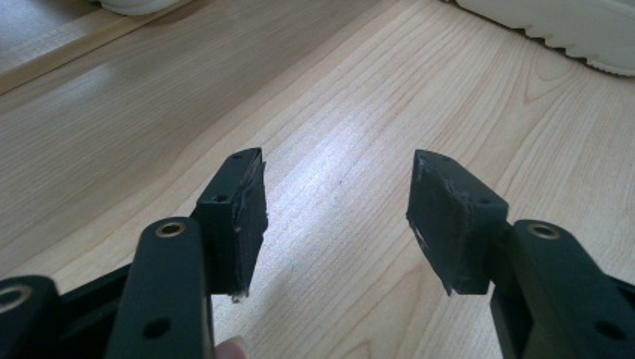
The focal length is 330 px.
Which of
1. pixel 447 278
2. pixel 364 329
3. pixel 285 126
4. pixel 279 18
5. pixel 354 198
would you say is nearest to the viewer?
pixel 447 278

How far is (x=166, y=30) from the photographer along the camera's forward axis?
8.52 inches

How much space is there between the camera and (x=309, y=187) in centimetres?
16.1

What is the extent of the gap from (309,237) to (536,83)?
0.191 metres

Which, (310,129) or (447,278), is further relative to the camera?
(310,129)

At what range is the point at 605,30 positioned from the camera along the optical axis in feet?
0.691

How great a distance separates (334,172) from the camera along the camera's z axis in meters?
0.167

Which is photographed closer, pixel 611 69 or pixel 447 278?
pixel 447 278

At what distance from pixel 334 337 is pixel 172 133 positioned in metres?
0.128

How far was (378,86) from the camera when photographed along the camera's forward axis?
0.204 m

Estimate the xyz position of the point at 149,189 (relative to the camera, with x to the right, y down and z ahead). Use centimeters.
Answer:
(-7.9, 0.5, 15.4)

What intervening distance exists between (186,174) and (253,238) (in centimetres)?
8.2

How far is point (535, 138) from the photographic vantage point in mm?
191

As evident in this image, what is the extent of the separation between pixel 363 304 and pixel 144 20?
0.740 ft

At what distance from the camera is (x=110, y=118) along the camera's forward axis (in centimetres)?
17.4

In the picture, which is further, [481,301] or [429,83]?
[429,83]

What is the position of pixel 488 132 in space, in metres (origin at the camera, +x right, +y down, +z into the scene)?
(0.102, -0.027, 0.191)

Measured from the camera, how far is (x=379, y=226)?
0.503 feet

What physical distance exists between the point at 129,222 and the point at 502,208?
0.145m

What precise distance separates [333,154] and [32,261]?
140 mm

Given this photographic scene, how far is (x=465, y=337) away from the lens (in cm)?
13.1

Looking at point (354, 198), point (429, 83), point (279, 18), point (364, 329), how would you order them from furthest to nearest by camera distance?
point (279, 18) → point (429, 83) → point (354, 198) → point (364, 329)

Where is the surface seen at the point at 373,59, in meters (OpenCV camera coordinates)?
(0.039, -0.081, 0.218)
